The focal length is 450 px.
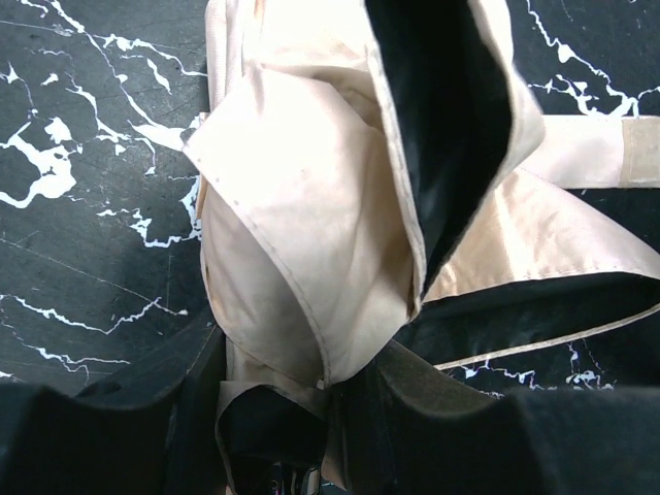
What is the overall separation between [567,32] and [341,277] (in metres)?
0.168

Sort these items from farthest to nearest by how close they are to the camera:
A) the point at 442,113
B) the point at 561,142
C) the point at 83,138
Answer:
the point at 561,142 > the point at 83,138 > the point at 442,113

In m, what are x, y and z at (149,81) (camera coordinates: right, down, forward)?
(-0.058, -0.053, 0.139)

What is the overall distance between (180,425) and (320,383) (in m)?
0.040

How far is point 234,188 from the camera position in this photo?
2.91 inches

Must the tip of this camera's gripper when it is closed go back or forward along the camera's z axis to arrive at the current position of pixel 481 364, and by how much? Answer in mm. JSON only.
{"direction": "forward", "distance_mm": 42}

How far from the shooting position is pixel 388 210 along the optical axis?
0.091 metres

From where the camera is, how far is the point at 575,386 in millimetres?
209

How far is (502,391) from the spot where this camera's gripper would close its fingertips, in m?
0.109

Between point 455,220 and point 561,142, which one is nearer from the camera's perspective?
point 455,220

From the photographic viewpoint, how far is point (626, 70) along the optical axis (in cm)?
20.0

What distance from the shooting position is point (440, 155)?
3.41 inches

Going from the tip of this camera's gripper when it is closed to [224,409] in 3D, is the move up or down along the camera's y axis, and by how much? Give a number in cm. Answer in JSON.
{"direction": "down", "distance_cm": 1.8}

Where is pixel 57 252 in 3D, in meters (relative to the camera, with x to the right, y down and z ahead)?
(-0.087, 0.001, 0.135)

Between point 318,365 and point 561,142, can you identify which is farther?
point 561,142

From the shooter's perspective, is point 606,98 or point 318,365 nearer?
point 318,365

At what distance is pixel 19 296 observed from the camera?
0.434 ft

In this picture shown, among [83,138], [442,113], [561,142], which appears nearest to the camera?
[442,113]

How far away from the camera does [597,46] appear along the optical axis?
19.4cm

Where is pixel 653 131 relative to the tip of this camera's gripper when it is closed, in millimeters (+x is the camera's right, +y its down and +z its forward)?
(156, -70, 58)

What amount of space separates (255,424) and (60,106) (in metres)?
0.112

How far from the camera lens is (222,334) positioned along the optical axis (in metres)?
0.106

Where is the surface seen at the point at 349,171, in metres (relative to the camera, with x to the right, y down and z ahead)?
(0.003, -0.014, 0.085)

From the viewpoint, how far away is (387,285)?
0.094 metres

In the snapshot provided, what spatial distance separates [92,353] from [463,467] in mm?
132

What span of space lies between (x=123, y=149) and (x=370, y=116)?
0.089 meters
